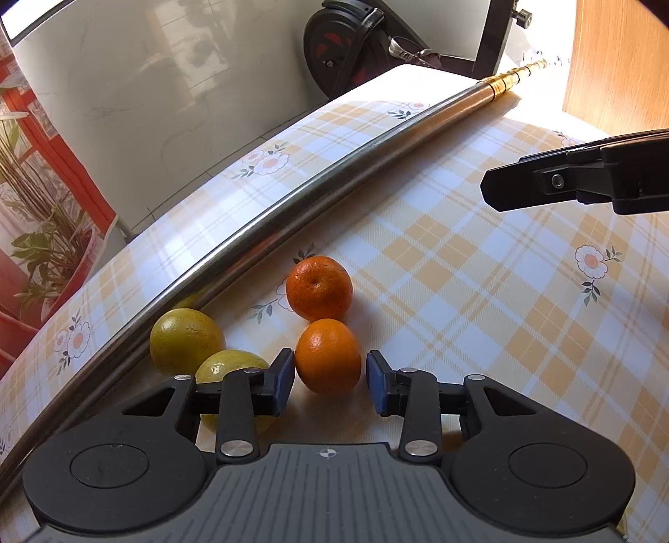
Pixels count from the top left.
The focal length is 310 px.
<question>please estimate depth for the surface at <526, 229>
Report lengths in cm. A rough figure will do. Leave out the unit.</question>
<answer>20</answer>
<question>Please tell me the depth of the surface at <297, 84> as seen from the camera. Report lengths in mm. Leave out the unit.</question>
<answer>1242</answer>
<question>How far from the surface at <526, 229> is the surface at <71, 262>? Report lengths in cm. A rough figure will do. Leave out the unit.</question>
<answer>103</answer>
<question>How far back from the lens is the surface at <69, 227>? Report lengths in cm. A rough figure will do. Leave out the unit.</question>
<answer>67</answer>
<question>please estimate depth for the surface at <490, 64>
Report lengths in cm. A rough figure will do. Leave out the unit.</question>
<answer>58</answer>
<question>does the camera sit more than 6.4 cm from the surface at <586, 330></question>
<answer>Yes</answer>
